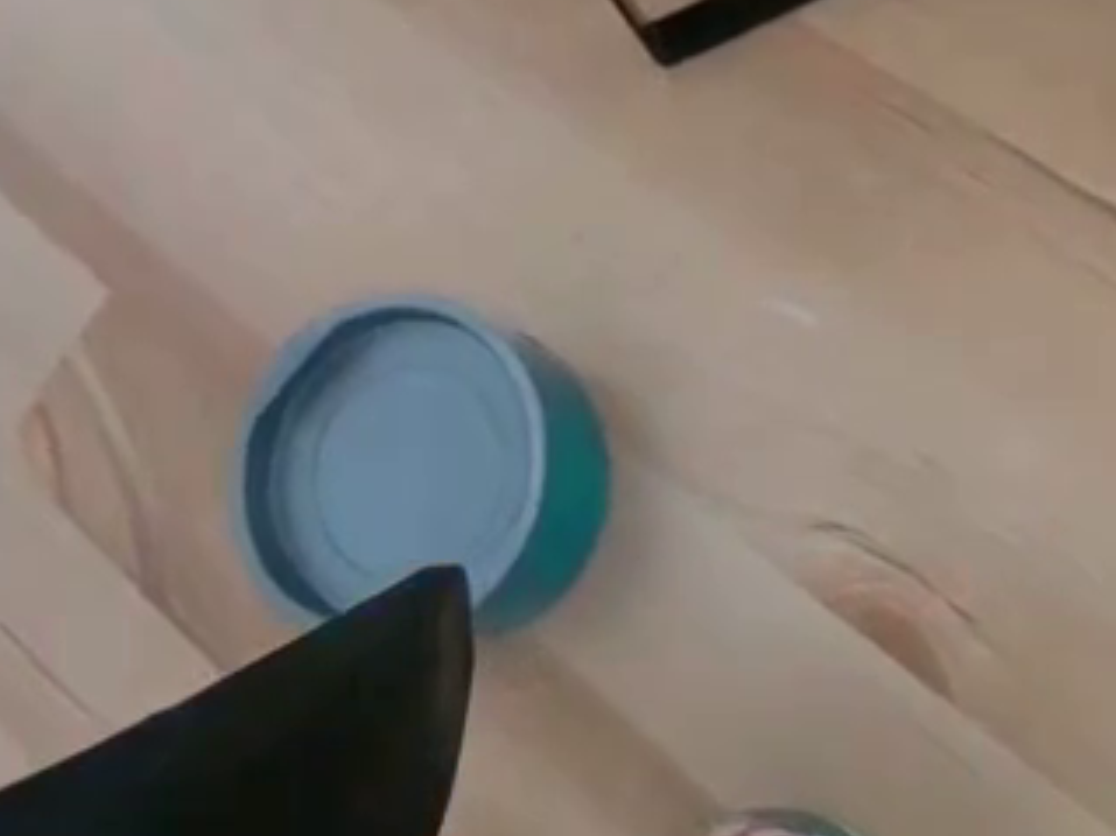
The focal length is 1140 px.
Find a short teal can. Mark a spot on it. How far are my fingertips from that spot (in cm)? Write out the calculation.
Where the fingertips would meet: pixel (841, 608), depth ≈ 10.9 cm
Short teal can: pixel (425, 438), depth ≈ 21.1 cm
Forward = object depth - fingertip depth = 21.1 - 10.9 = 10.2 cm
Right of the fingertips ≈ -6.7 cm
Down from the fingertips ≈ -1.4 cm
Total distance = sqrt(forward^2 + right^2 + down^2) = sqrt(10.2^2 + (-6.7)^2 + (-1.4)^2) = 12.3 cm
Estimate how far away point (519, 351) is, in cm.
20.3
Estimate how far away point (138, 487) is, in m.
0.258
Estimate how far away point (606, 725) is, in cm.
22.1
